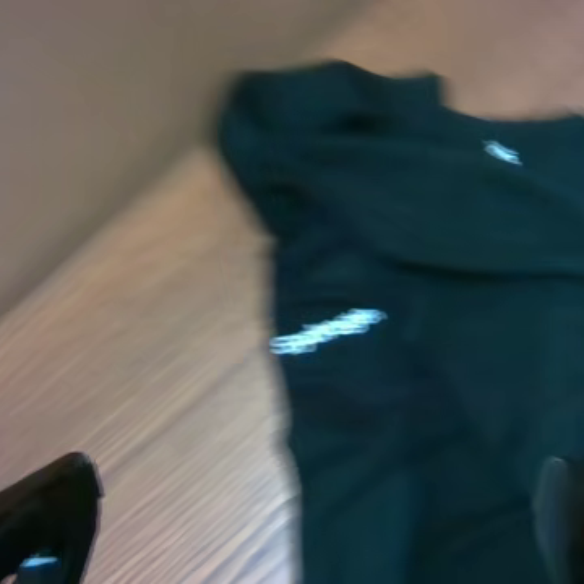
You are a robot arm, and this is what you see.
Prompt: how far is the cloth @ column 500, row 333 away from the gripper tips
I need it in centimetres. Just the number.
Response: 19.3

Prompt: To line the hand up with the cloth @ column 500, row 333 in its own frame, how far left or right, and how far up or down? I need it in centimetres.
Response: right by 9.1, down by 5.8

